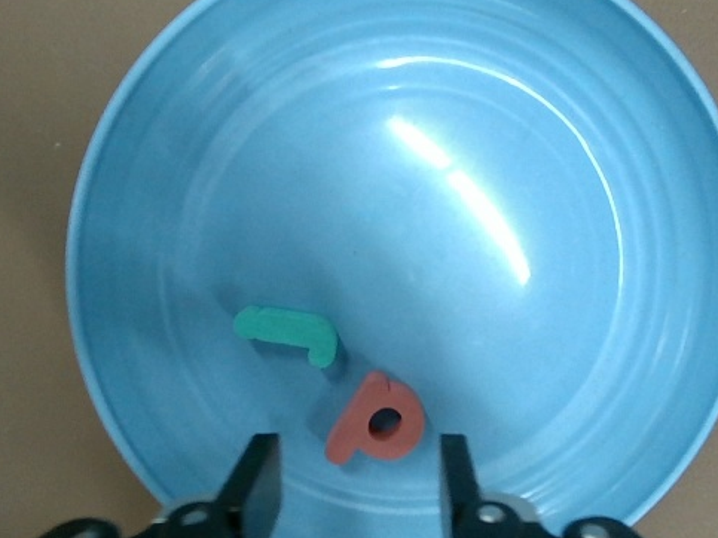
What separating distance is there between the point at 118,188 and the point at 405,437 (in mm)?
116

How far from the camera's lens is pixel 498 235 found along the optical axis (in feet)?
0.606

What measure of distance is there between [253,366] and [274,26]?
4.16 inches

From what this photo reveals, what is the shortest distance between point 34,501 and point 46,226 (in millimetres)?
95

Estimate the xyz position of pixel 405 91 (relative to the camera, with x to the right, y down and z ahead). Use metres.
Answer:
(0.015, -0.056, 0.179)

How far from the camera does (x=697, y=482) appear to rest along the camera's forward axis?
20.0cm

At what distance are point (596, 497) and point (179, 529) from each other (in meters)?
0.131

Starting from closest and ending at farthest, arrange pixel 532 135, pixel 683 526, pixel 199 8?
pixel 199 8, pixel 532 135, pixel 683 526

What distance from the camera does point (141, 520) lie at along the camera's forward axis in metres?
0.205

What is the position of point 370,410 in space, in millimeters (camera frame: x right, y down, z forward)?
(4, 46, 187)

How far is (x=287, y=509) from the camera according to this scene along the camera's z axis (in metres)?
0.189

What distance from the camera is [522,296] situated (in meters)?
0.187

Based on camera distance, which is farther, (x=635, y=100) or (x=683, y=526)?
(x=683, y=526)

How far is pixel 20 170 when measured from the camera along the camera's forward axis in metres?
0.190

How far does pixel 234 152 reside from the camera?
181 millimetres

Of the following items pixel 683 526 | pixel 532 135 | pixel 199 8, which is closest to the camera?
pixel 199 8

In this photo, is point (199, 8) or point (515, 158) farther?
point (515, 158)

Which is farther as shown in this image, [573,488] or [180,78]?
[573,488]

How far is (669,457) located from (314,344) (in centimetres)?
11.6

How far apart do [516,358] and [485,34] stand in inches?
4.10

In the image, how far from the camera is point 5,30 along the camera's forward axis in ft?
0.603

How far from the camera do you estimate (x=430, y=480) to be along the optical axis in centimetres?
19.4

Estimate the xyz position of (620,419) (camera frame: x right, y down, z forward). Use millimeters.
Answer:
(85, 49, 184)
